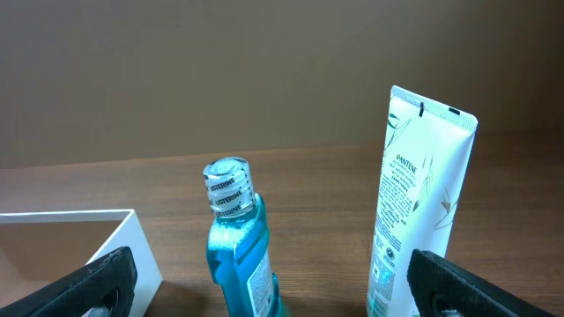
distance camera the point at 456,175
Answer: roughly 0.143 metres
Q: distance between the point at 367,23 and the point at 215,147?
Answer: roughly 0.394 metres
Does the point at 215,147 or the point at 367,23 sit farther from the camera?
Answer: the point at 215,147
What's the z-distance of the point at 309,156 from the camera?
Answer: roughly 0.586 metres
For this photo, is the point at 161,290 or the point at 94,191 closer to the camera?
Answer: the point at 161,290
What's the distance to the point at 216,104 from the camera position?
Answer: roughly 0.595 metres
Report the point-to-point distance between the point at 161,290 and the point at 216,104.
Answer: roughly 0.380 metres
